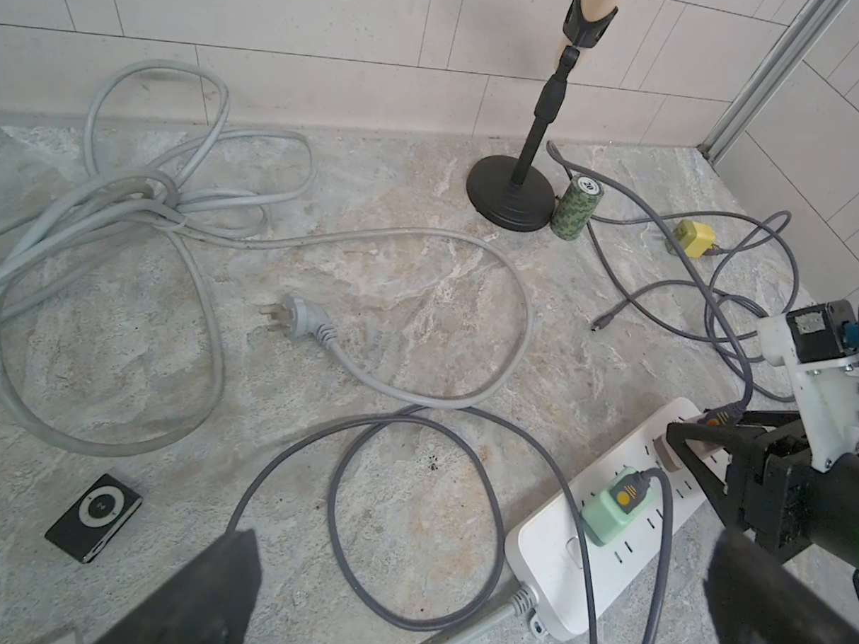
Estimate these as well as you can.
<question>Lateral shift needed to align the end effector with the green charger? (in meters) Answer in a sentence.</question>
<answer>The arm's lateral step to align the jaws with the green charger is 0.087 metres to the right.</answer>
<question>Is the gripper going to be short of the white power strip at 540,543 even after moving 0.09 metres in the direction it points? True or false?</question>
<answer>true</answer>
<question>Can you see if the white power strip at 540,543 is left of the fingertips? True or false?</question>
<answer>false</answer>
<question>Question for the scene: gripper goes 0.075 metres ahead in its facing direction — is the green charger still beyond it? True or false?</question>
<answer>true</answer>
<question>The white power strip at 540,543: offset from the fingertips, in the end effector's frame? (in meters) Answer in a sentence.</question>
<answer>It's 0.042 metres to the right, 0.219 metres down and 0.156 metres forward in the gripper's frame.</answer>
